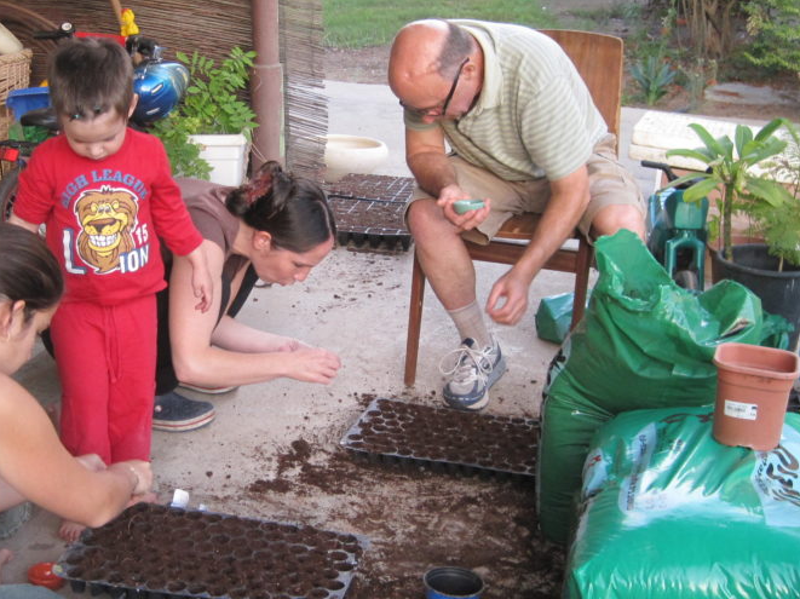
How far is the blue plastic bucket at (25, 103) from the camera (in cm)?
480.5
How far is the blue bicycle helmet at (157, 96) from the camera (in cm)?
445.7
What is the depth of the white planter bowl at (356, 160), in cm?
605.9
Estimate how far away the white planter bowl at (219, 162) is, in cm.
526.2
